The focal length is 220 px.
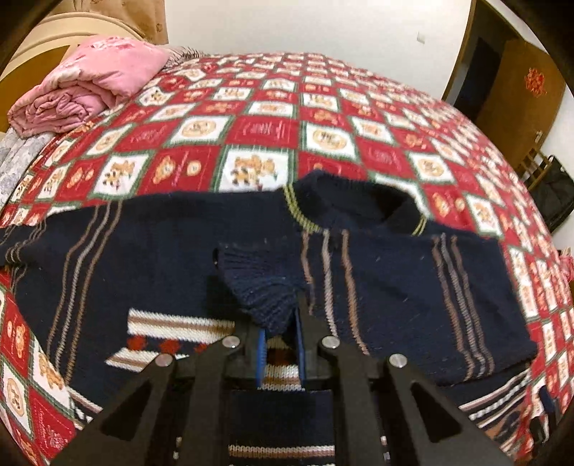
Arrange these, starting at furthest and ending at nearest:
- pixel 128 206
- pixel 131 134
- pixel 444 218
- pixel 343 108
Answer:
pixel 343 108 → pixel 131 134 → pixel 444 218 → pixel 128 206

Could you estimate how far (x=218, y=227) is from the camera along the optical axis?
0.182 m

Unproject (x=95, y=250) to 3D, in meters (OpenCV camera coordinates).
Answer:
(-0.182, 0.005, 0.159)

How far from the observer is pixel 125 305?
0.436ft

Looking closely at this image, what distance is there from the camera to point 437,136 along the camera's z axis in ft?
1.299

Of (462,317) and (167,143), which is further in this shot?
(167,143)

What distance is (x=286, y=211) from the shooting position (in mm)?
197

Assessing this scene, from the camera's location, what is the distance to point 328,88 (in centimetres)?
45.7

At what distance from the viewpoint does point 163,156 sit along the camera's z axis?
246 mm

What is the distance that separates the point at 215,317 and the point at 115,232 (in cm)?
13.9

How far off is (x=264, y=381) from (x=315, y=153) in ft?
0.854

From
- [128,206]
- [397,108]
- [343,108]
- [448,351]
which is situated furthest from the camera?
[397,108]

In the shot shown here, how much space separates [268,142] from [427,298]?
0.847ft

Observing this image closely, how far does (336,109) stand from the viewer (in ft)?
1.247

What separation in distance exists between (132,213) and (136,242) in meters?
0.041

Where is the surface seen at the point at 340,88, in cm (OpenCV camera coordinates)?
(16.4, -43.0, 47.5)

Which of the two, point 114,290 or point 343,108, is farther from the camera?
point 343,108

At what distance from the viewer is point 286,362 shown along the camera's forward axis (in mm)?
130

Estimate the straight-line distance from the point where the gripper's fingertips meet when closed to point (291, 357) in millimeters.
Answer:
41

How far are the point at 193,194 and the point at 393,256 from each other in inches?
7.58

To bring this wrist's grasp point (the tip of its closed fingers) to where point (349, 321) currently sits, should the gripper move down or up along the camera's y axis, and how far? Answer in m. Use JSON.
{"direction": "down", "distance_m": 0.021}

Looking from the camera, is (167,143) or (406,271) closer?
(406,271)

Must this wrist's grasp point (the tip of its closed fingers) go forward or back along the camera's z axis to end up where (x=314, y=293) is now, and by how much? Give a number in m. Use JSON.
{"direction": "forward", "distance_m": 0.027}

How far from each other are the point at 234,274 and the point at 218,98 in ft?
1.385

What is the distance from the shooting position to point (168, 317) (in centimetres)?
13.5

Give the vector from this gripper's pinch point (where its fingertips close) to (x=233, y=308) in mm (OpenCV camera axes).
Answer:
(-33, 10, 16)

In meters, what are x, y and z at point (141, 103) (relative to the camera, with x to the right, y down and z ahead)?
(-0.321, -0.326, 0.351)
